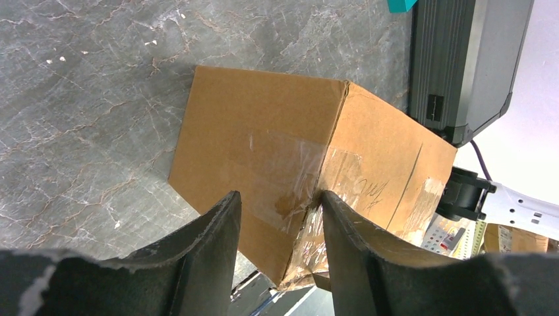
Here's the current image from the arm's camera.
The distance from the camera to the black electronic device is 0.401 meters.
